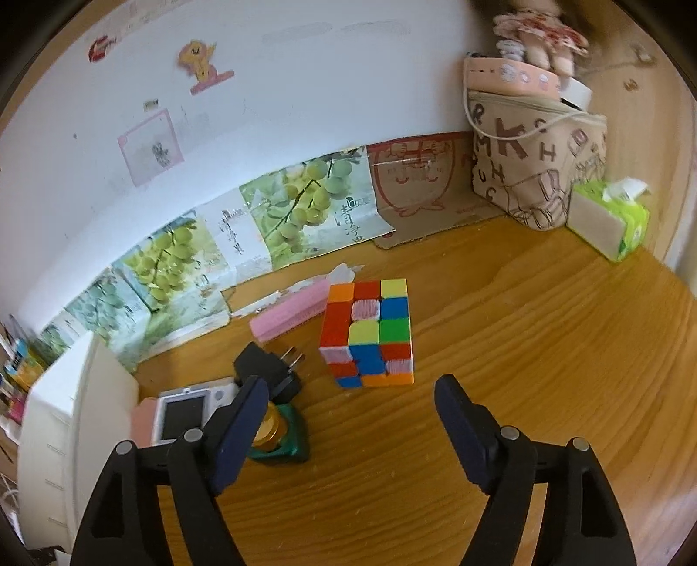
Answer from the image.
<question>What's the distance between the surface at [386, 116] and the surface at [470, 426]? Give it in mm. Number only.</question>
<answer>330</answer>
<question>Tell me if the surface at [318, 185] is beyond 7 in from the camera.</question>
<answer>yep</answer>
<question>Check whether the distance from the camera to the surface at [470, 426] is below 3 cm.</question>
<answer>nope</answer>
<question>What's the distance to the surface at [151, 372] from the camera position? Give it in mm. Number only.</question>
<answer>246</answer>
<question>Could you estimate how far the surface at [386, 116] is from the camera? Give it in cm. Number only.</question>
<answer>26.4</answer>
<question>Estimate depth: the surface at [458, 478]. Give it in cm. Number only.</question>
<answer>13.1</answer>
